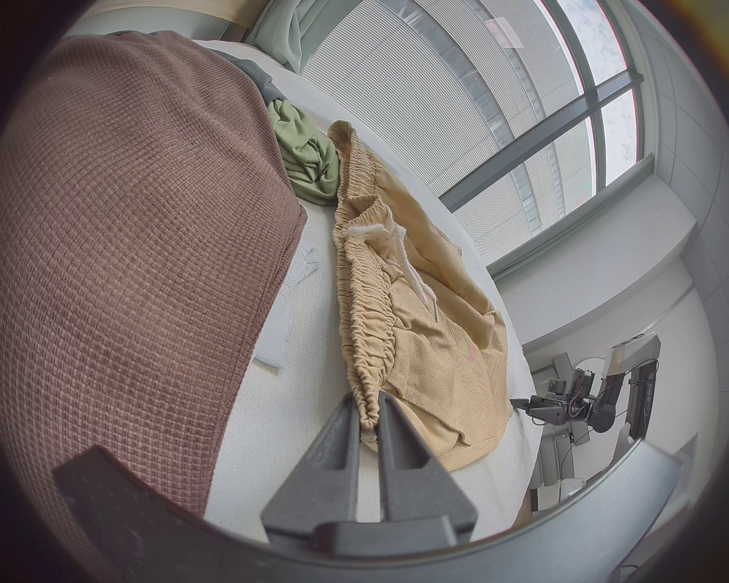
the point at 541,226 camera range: 146.6 centimeters
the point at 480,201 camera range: 129.8 centimeters
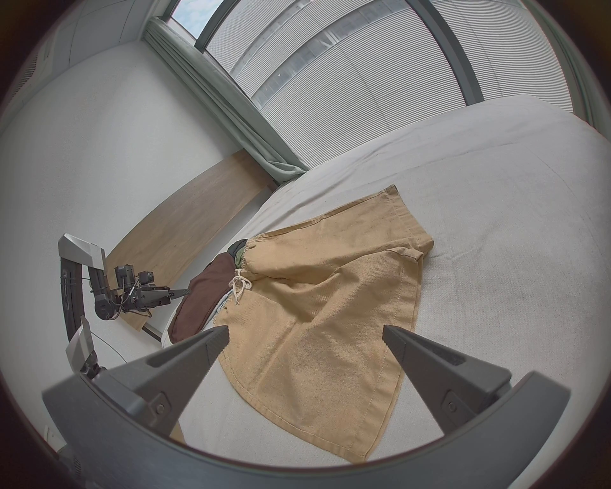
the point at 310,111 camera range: 95.8 centimeters
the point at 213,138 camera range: 109.4 centimeters
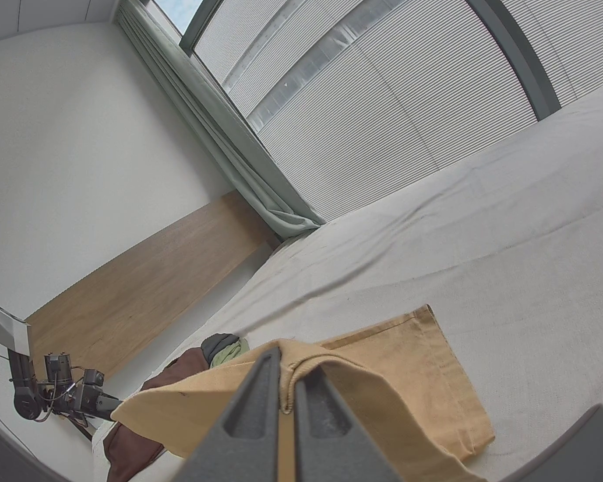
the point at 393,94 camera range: 87.5 centimeters
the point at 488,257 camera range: 32.8 centimeters
